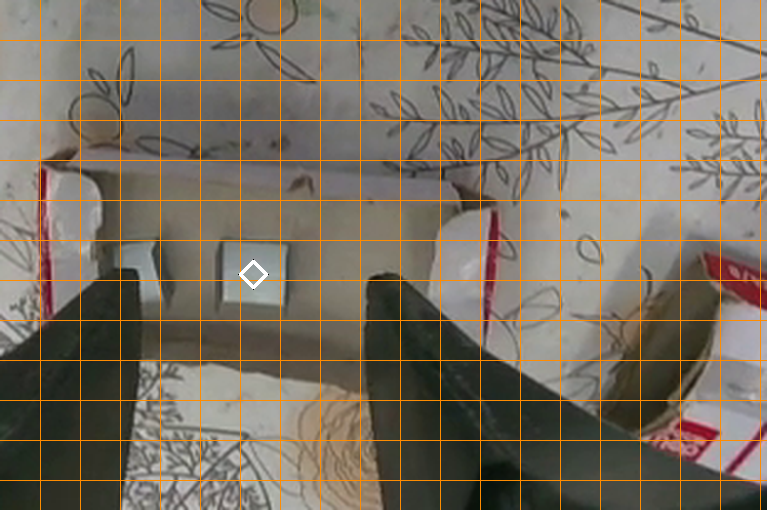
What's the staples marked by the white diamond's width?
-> 1.2 centimeters.
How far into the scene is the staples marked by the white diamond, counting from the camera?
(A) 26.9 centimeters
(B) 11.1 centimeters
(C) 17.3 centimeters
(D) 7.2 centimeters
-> C
